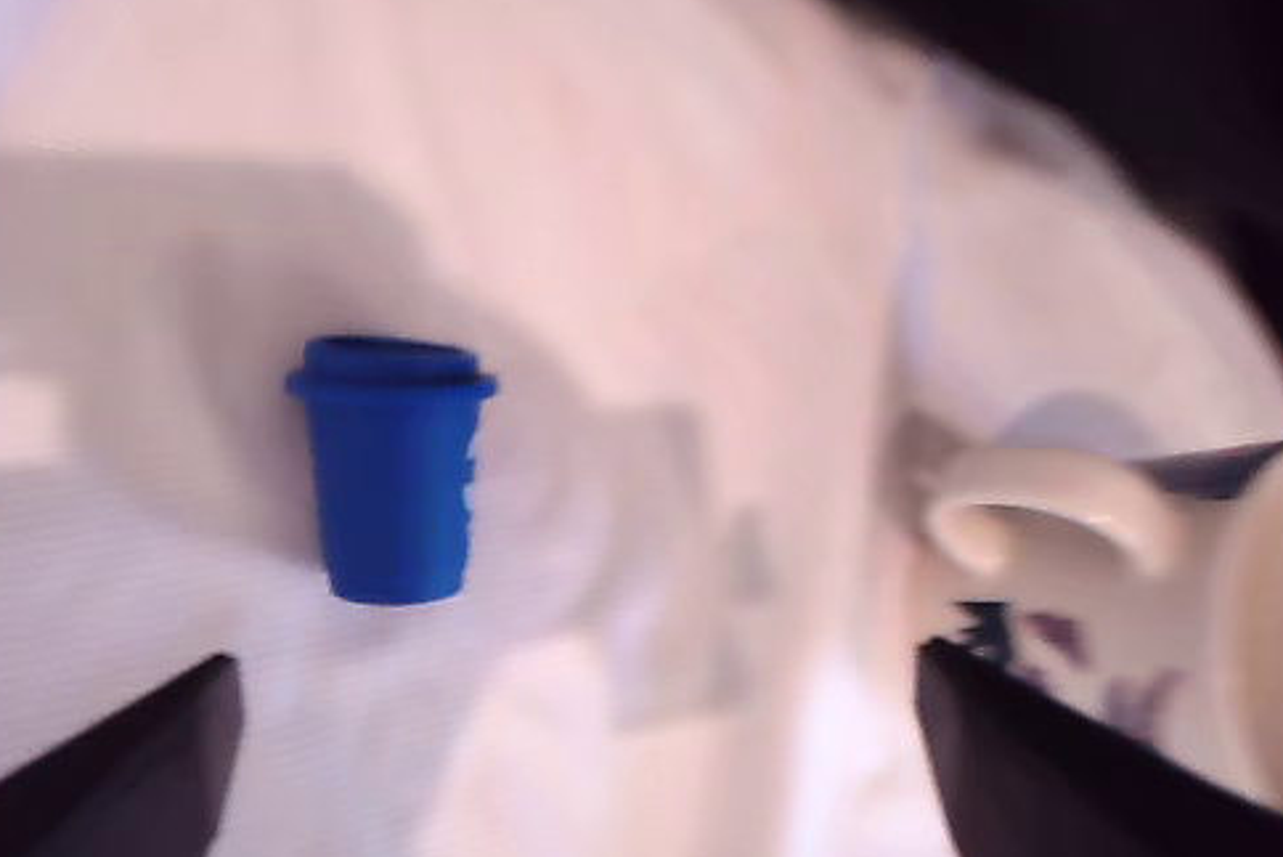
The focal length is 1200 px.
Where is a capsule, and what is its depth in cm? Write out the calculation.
Location: (393, 468)
Opposite edges: (311, 458), (473, 486)
Span in the image = sqrt((473 - 311)**2 + (486 - 458)**2) = 164 px
Real span ~ 2.9 cm
Depth = focal length * real span / span in the image = 1200 * 2.9 / 164 = 21.2 cm
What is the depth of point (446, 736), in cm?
22.4
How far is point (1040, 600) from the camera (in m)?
0.258
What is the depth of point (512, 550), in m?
0.237
